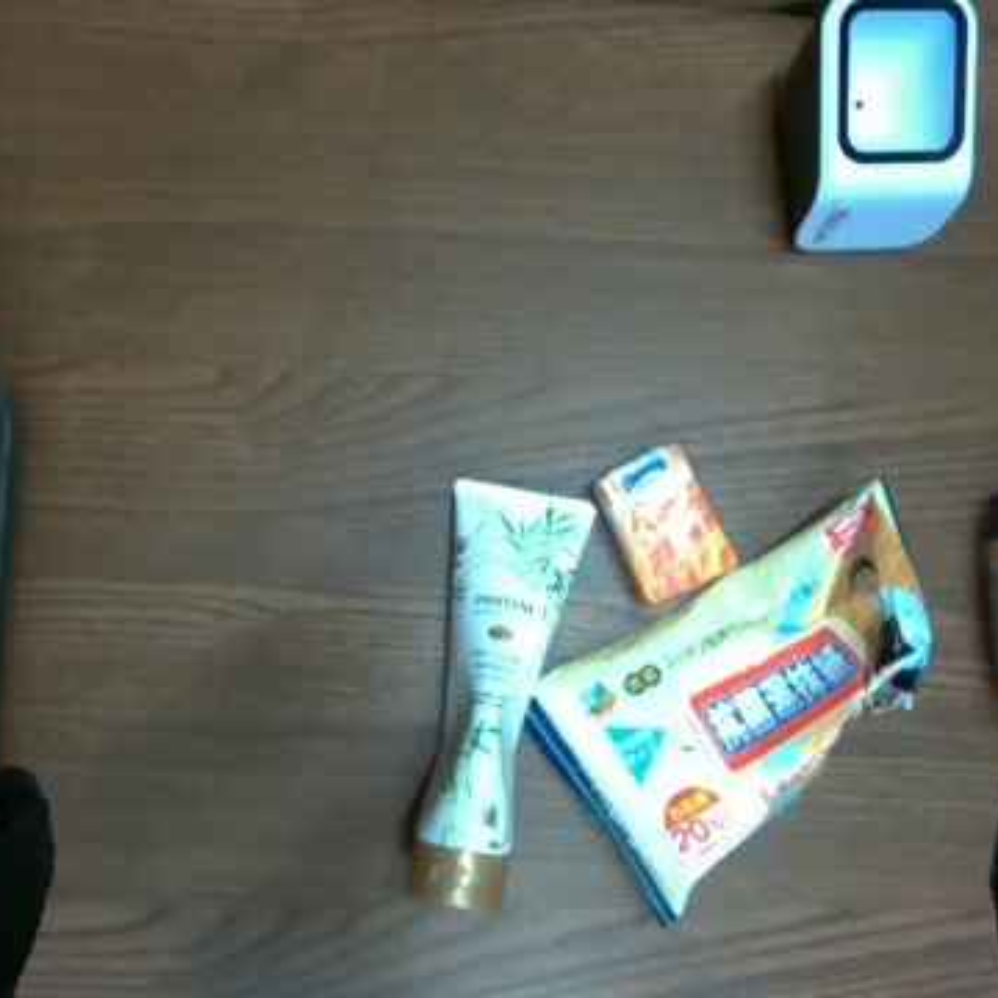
Input: Compute the distance along the gripper's forward axis from the finger tips to the white Pantene tube at (517, 528).
Output: 355 mm
Input: How far away does the orange box at (652, 497) sit from the point where this was shot?
Output: 483 mm
Input: how far left or right do the fingers have to go to be in line with the white Pantene tube at (517, 528)
Output: 6 mm to the right
Input: For alignment with the orange box at (652, 497), is a left correction of the hand required? Yes or no?
Output: No
